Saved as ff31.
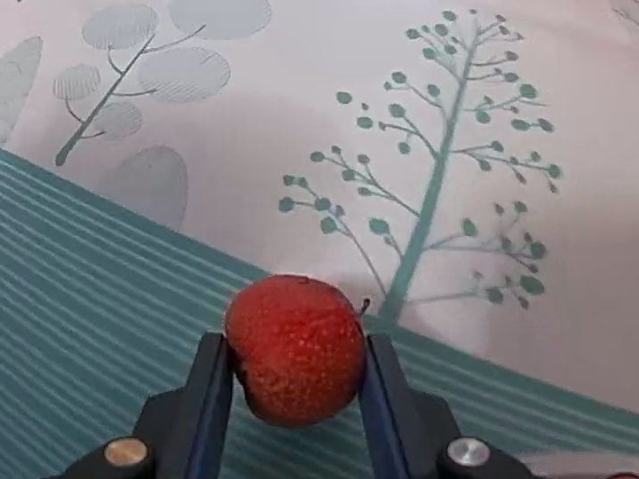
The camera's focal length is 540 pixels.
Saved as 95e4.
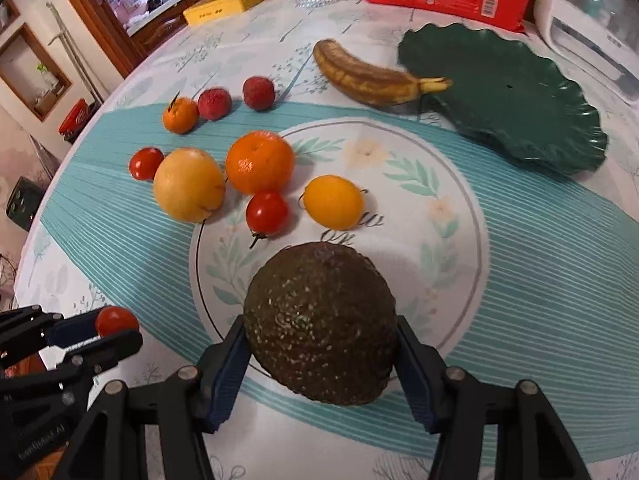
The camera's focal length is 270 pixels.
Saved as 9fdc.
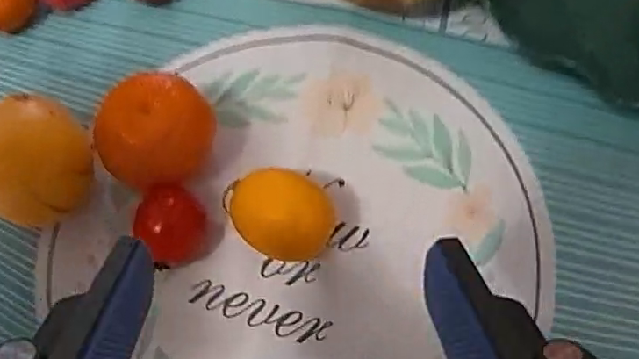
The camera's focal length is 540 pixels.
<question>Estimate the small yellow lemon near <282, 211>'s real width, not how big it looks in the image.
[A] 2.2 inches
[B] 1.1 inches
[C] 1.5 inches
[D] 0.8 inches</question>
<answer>[C] 1.5 inches</answer>
